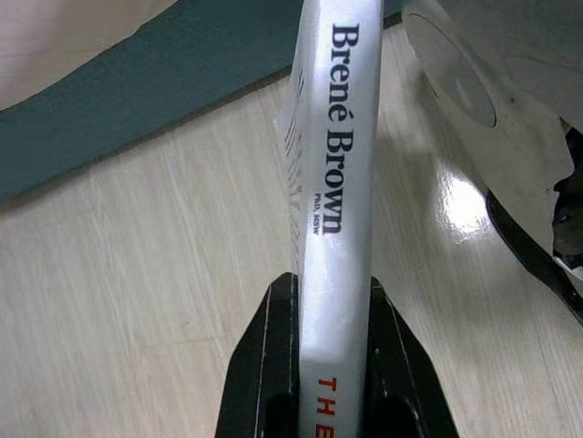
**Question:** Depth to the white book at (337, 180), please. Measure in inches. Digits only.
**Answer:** 2.7

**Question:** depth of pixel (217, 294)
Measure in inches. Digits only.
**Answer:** 21.2

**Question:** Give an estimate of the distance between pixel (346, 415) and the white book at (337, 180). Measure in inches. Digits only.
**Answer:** 1.7

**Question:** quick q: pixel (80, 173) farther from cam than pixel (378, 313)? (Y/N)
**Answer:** Y

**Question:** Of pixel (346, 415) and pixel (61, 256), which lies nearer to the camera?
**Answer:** pixel (346, 415)

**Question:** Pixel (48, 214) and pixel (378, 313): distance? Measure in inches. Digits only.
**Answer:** 28.7

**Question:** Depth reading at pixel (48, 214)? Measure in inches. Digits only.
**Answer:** 26.0

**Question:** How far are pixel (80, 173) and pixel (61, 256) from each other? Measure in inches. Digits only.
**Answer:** 6.1

